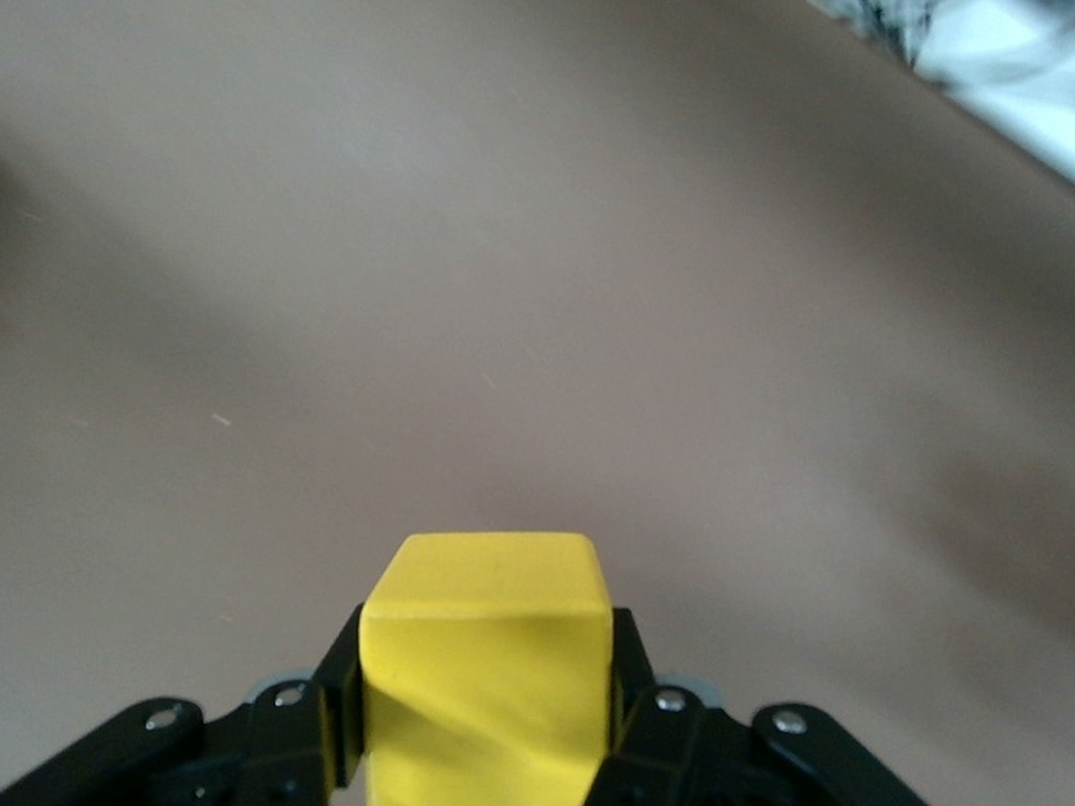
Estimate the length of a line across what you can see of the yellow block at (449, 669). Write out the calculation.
True span: about 4.9 cm
Endpoints: (363, 669), (608, 669)
Span in the image = 608 - 363 = 245 px
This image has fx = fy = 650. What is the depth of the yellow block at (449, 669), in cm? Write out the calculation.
Depth = focal length * true span / span in the image = 650 * 4.9 / 245 = 13.0 cm
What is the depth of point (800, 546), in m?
0.455
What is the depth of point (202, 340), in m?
0.444
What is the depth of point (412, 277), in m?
0.436
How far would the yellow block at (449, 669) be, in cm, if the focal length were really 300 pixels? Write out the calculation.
Depth = focal length * true span / span in the image = 300 * 4.9 / 245 = 6.0 cm
